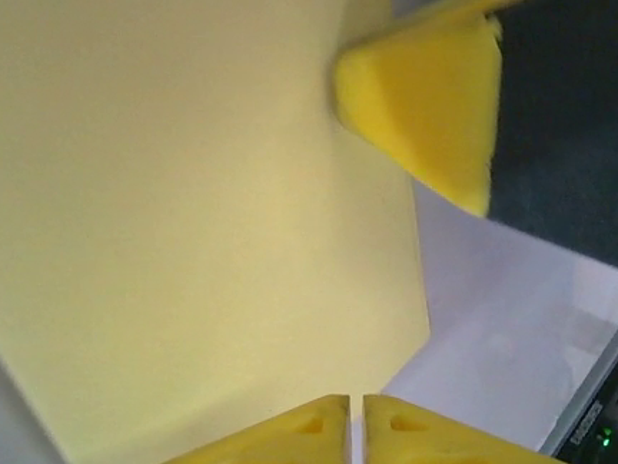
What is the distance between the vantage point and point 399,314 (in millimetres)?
161

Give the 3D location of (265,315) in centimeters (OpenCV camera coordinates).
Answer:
(-0.9, 1.8, 12.2)

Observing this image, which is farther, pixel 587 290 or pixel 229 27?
pixel 587 290

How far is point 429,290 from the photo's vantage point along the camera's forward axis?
0.171 metres

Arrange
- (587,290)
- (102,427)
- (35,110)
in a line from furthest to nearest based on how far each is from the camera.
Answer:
1. (587,290)
2. (102,427)
3. (35,110)

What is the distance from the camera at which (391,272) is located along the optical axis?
15.3cm

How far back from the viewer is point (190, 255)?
0.104 metres

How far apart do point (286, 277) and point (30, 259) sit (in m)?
0.053

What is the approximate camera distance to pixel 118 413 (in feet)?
0.333

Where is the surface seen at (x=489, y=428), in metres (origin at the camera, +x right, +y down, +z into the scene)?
(0.078, 0.085, 0.241)

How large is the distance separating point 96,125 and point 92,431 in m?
0.052

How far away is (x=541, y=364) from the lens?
27.3 centimetres

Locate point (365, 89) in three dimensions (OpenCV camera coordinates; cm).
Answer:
(1.1, -2.8, 10.9)

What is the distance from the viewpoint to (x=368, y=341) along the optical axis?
0.502 feet

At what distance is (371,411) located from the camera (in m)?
0.083

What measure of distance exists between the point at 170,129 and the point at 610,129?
73 mm

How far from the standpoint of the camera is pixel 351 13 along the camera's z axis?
0.117 m

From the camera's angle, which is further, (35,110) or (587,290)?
(587,290)

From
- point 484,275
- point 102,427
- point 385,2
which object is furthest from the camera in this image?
point 484,275

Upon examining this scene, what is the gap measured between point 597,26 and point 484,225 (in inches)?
4.34

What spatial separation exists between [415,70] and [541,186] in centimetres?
3.0

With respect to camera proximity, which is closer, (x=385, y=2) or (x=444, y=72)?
(x=444, y=72)
